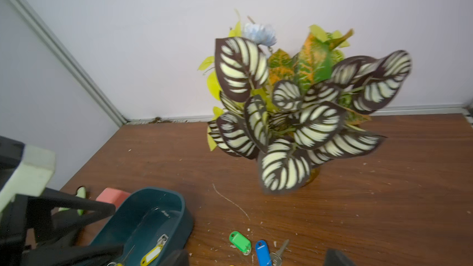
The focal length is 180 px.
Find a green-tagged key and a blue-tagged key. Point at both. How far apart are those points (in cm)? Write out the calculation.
Green-tagged key: at (239, 240), depth ≈ 36.0 cm
Blue-tagged key: at (261, 247), depth ≈ 33.8 cm
Difference across the image ≈ 4.1 cm
Depth difference = 36.0 - 33.8 = 2.2 cm
Distance = √(difference across the image² + depth difference²) = √(4.1² + 2.2²) = 4.7 cm
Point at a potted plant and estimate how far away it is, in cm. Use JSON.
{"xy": [298, 102], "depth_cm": 18.1}
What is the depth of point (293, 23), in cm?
41.9
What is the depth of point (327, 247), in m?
0.319
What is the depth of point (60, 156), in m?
0.656
